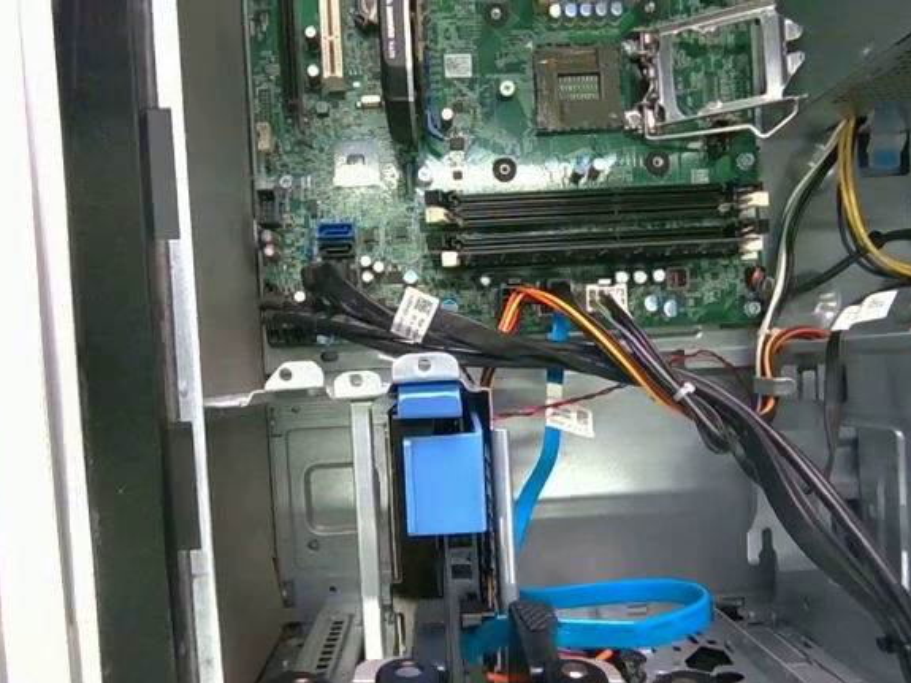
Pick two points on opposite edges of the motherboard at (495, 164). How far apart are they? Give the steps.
Physical size: about 24.5 cm
Endpoints: (255, 164), (758, 164)
Size in the image = 758 - 255 = 503 px
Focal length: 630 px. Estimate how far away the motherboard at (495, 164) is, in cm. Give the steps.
Distance = focal length * physical size / size in the image = 630 * 24.5 / 503 = 30.7 cm
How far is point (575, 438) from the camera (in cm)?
32.8
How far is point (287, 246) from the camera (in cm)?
30.2
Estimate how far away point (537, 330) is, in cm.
30.6
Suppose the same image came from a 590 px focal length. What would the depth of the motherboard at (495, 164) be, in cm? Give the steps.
Distance = focal length * physical size / size in the image = 590 * 24.5 / 503 = 28.7 cm
